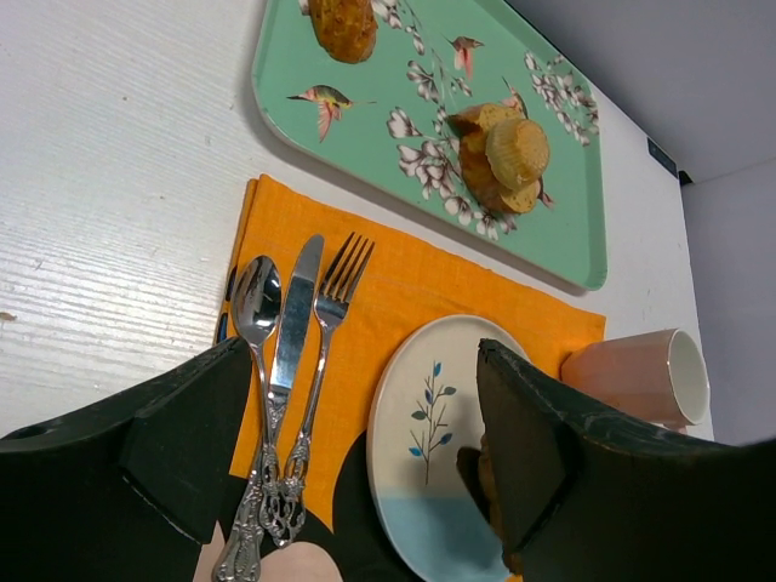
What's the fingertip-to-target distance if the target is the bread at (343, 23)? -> Around 12.3 inches, I'd say.
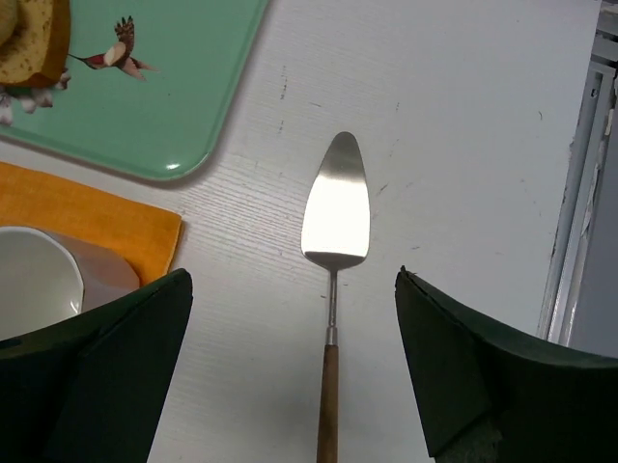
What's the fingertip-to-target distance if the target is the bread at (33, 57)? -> Around 12.5 inches, I'd say.
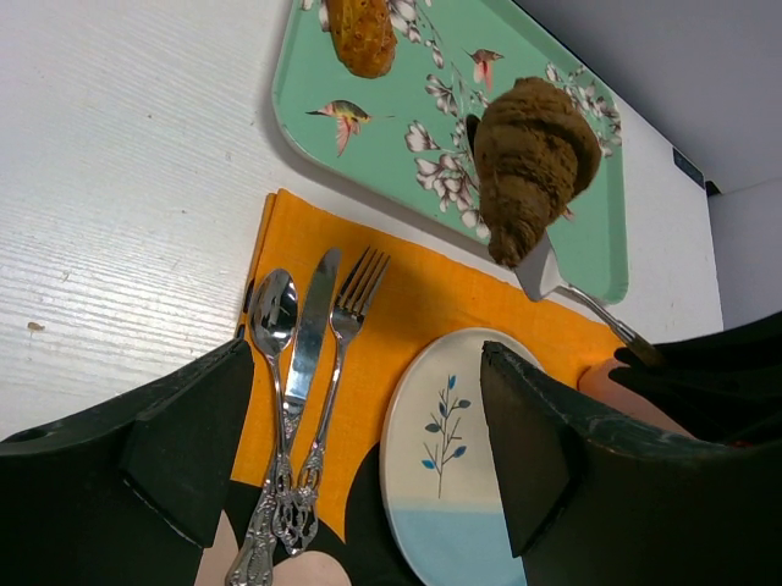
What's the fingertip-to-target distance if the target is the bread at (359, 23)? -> Around 12.6 inches, I'd say.
